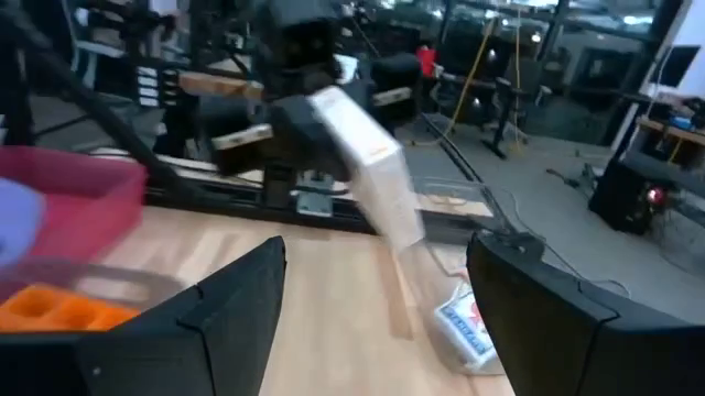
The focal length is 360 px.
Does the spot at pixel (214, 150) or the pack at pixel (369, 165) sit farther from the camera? spot at pixel (214, 150)
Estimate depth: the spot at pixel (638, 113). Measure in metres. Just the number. 3.124
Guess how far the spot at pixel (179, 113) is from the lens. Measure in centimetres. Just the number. 160.2
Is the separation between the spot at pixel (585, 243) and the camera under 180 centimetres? no
